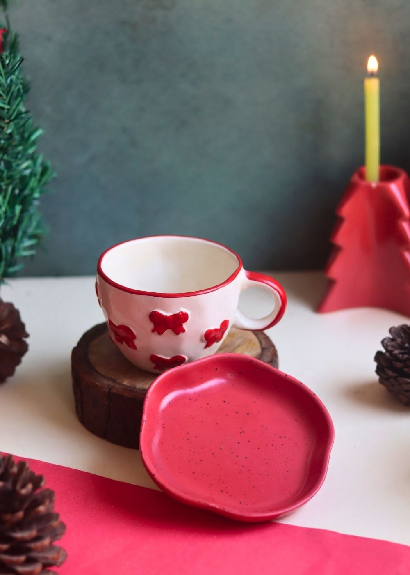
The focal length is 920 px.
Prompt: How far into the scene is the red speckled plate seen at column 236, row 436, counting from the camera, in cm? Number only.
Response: 54.2

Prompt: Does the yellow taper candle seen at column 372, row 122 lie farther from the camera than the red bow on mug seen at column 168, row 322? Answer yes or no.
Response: Yes.

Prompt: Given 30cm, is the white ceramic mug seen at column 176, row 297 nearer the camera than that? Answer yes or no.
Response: No.

